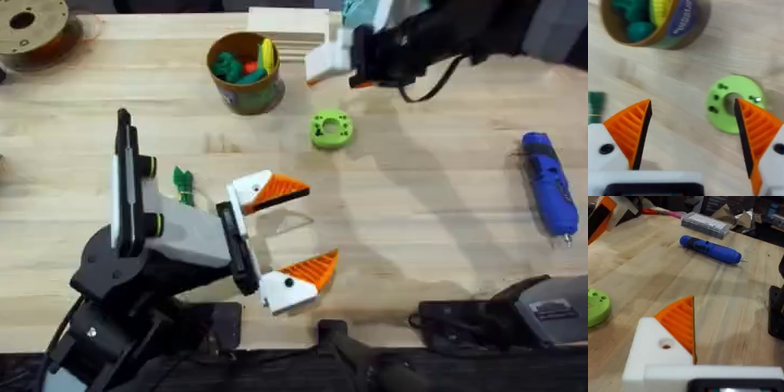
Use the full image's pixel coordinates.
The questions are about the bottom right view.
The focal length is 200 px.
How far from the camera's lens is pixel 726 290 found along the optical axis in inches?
20.10

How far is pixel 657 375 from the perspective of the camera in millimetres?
116

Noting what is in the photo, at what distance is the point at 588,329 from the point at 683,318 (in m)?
0.229

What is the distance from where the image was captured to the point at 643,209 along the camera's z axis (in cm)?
85.0

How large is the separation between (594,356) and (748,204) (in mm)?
1863

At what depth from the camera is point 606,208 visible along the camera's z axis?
273mm

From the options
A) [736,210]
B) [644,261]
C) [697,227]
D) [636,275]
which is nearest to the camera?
[636,275]

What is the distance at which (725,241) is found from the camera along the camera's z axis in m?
0.788

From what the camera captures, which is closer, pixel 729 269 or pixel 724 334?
pixel 724 334

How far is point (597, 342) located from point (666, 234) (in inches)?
19.75

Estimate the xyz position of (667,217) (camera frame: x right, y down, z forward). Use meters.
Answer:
(-0.080, -0.340, 0.881)

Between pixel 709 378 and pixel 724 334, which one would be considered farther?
pixel 724 334

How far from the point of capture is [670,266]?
551 mm

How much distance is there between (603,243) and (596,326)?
0.323m

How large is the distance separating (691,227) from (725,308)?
47.4 cm

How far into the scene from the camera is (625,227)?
70.0cm

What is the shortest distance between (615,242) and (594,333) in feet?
1.145

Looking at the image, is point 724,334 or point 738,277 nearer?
point 724,334

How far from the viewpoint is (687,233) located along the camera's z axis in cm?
76.8

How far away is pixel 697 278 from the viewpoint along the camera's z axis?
530 millimetres

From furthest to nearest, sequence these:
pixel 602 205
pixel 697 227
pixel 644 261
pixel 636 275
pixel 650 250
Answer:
pixel 697 227 → pixel 650 250 → pixel 644 261 → pixel 636 275 → pixel 602 205

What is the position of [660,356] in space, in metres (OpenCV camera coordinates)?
(-0.018, 0.044, 0.139)

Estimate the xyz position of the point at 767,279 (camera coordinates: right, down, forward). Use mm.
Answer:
(250, -44, 603)
